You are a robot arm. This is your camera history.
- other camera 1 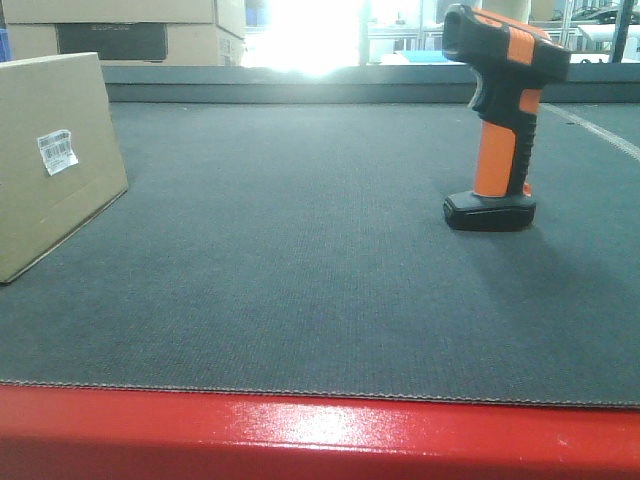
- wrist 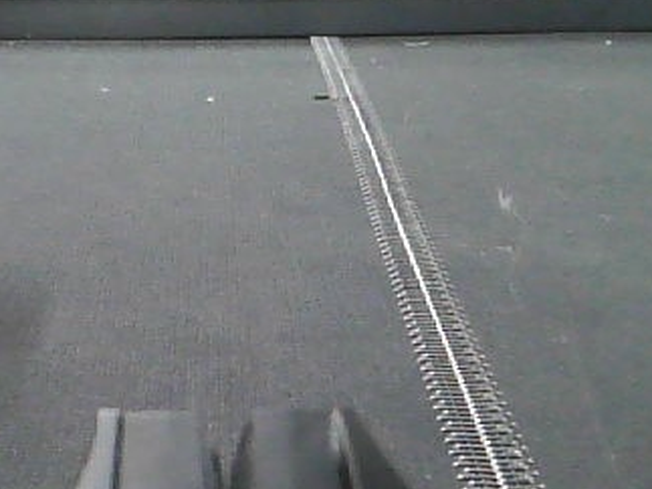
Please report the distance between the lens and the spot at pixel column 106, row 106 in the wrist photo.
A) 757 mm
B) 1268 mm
A)
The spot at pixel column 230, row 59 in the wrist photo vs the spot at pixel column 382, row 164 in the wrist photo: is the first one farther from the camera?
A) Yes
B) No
A)
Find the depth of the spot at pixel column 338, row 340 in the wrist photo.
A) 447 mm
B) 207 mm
A)
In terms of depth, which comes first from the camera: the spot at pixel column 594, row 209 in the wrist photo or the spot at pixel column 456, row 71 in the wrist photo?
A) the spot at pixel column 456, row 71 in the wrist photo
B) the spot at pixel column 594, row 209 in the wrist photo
B)
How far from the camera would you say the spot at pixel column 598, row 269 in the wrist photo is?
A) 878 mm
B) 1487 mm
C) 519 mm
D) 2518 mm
C)
